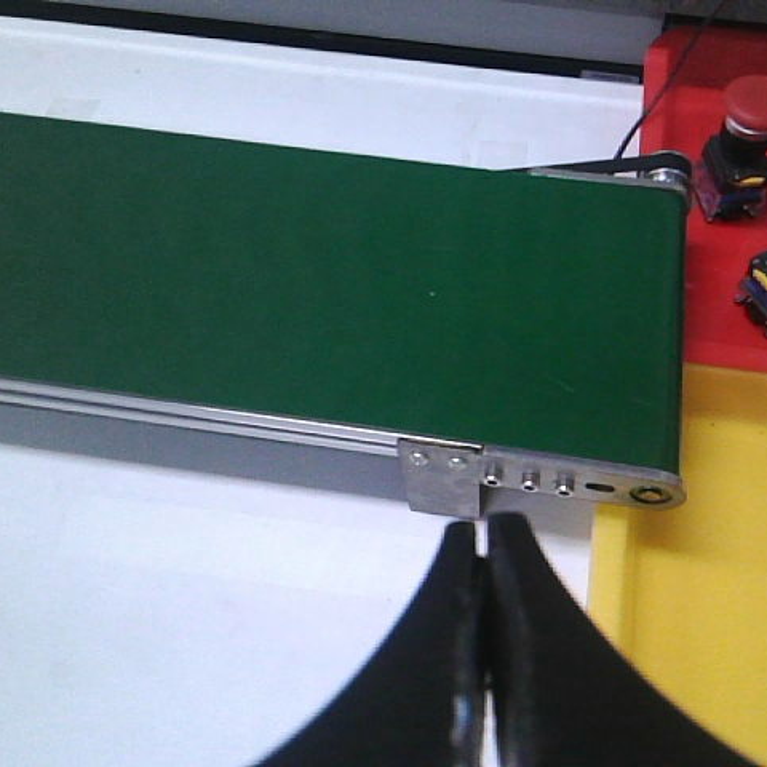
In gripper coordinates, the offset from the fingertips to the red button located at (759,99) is 13.6cm right, 5.6cm up and 32.4cm forward.
